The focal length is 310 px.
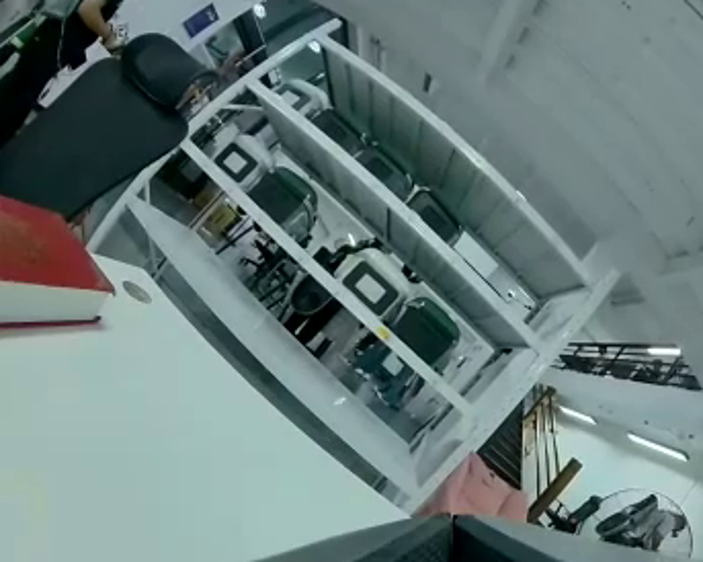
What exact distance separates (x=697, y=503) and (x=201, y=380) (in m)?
4.773

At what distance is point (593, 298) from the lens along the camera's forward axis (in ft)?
3.683

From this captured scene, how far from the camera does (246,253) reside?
18.370 feet

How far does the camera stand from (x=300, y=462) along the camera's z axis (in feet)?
1.388

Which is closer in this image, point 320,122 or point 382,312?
point 382,312

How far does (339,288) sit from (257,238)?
15.329 feet

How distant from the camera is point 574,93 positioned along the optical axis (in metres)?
1.548

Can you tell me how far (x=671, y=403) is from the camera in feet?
7.360

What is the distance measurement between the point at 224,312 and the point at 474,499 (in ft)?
5.029

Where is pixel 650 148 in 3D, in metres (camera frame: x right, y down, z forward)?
(1.646, -0.929, 1.292)

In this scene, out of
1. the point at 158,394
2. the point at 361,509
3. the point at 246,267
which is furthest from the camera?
the point at 246,267

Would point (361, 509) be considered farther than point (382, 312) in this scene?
No

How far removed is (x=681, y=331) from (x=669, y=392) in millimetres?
1854

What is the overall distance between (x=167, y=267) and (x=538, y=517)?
184.76 inches

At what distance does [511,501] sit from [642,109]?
7.945 ft

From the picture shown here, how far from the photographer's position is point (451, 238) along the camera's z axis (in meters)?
1.388

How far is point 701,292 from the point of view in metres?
1.364

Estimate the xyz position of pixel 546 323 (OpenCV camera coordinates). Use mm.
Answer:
(1101, 201, 1529)

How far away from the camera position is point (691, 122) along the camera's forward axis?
3.192 feet

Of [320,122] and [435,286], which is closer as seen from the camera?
[320,122]

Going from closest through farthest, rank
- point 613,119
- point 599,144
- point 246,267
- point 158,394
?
point 158,394
point 613,119
point 599,144
point 246,267

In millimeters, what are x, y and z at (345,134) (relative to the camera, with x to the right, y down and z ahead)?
(-52, -708, 1533)

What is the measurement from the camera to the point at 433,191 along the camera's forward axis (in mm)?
1407
